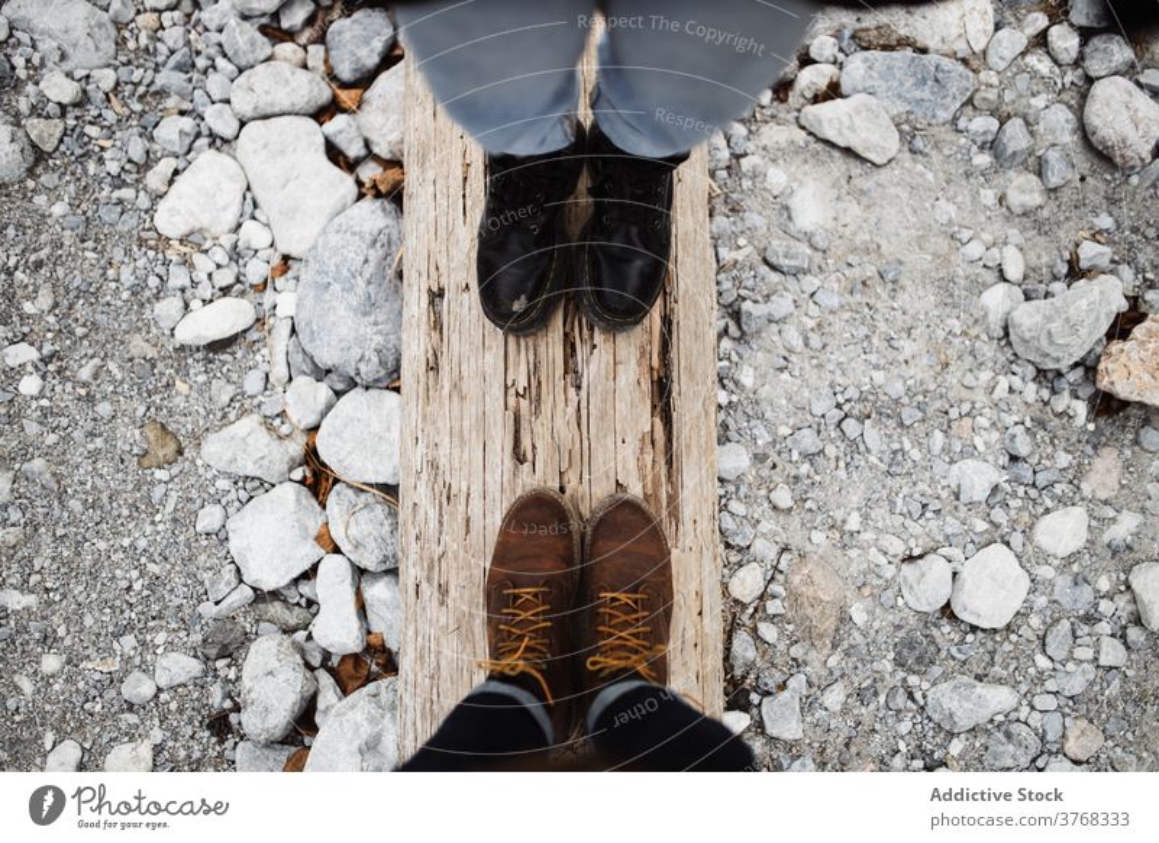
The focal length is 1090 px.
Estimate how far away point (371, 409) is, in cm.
133.4
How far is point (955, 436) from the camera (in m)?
1.346
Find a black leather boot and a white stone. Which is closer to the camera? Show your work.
Black leather boot: at (526, 236), depth ~ 115.7 cm
White stone: at (293, 180), depth ~ 138.9 cm
Depths: 115.7 < 138.9
Closer to the camera: black leather boot
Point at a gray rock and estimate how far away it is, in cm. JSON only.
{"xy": [354, 296], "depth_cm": 132.9}
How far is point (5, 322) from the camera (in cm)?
137.1
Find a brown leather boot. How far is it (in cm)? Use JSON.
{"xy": [533, 601], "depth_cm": 119.6}
